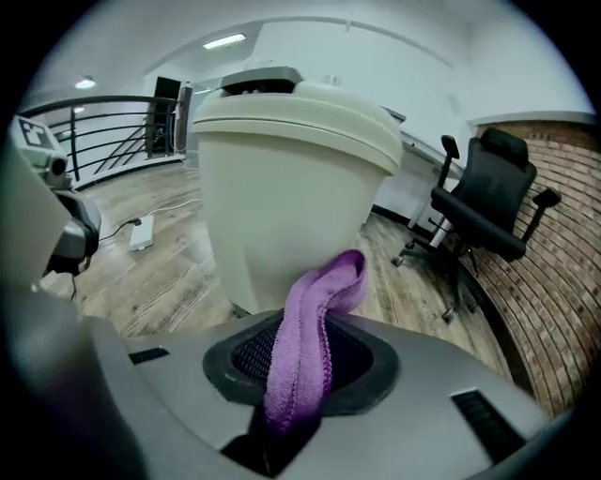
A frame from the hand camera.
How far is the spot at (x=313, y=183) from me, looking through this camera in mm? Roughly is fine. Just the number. 84
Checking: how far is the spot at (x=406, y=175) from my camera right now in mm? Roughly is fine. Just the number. 1233
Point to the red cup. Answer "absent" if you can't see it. absent
